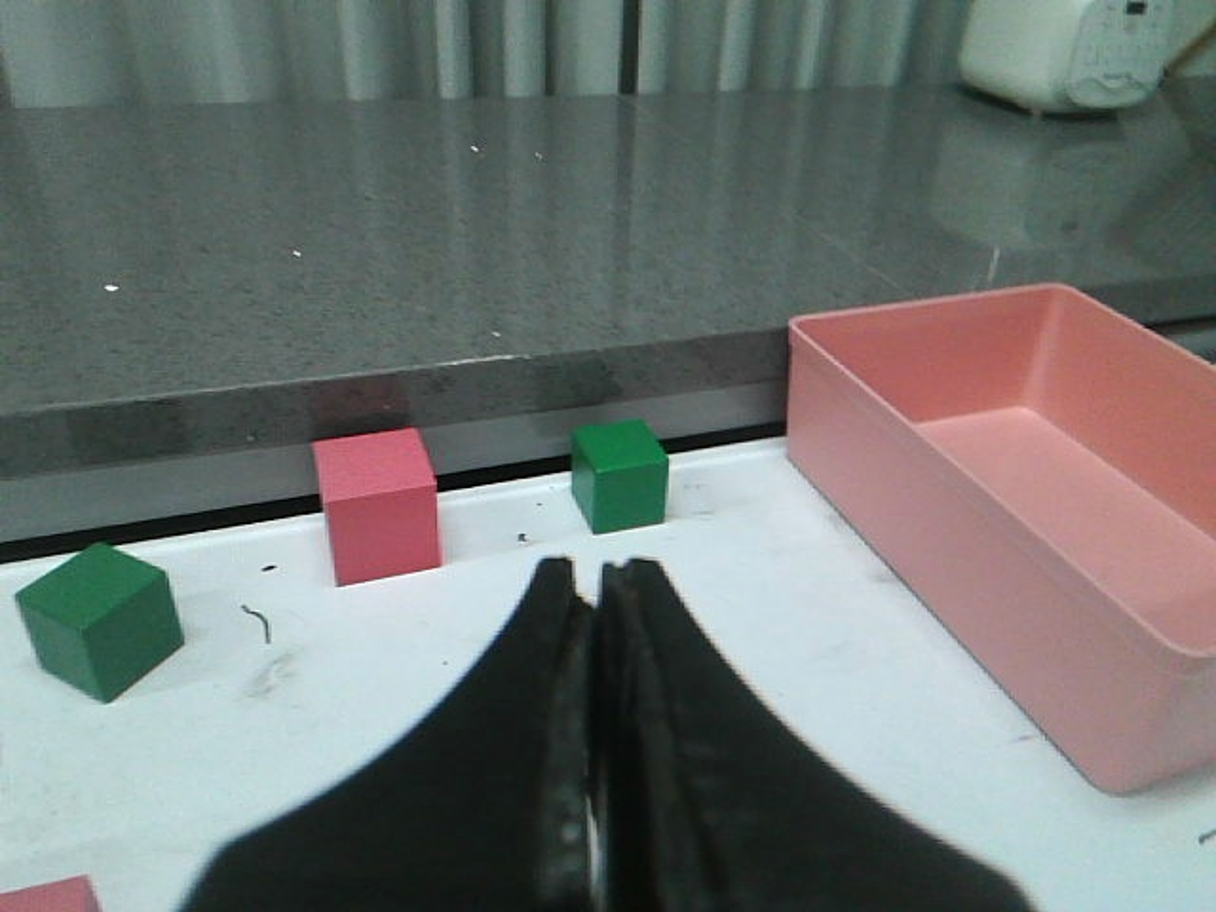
The range from the camera to the pink bin located at [1015, 441] is 692 millimeters.
The range from the camera to the pink cube located at [377, 475] is 517 millimeters.
Measured along its longest side, the pink cube located at [377, 475] is about 82 millimeters.
The width across the pink cube located at [377, 475] works out to 59 millimeters.
